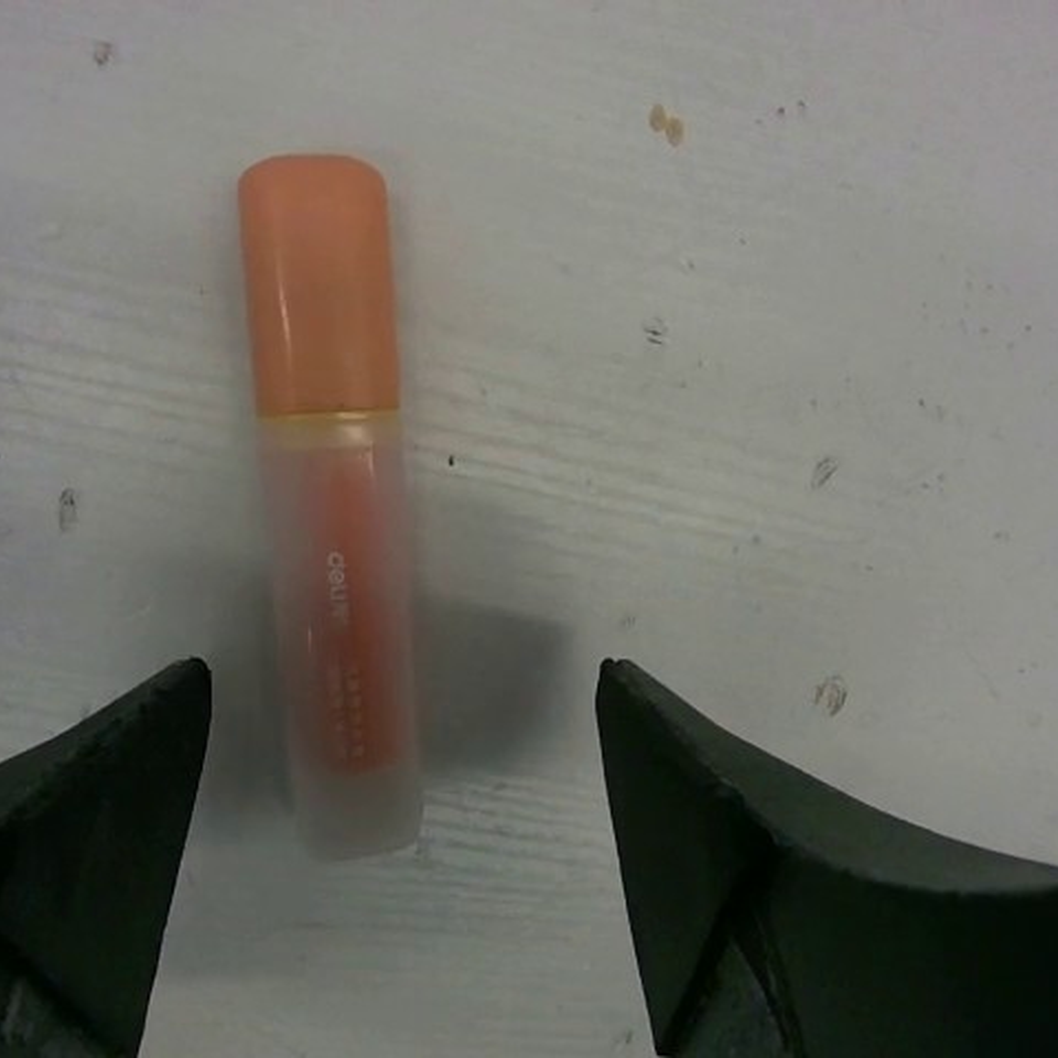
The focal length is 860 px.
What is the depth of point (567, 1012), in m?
0.17
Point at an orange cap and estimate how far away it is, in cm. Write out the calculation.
Position in the image: (314, 225)
Endpoints: (310, 155), (326, 410)
Size in pixels = √((326 − 310)² + (410 − 155)²) = 256 px
True size ≈ 4.1 cm
Depth = focal length × true size ÷ size in pixels = 860 × 4.1 ÷ 256 = 13.8 cm
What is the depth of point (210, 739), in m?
0.16
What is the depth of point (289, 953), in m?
0.16
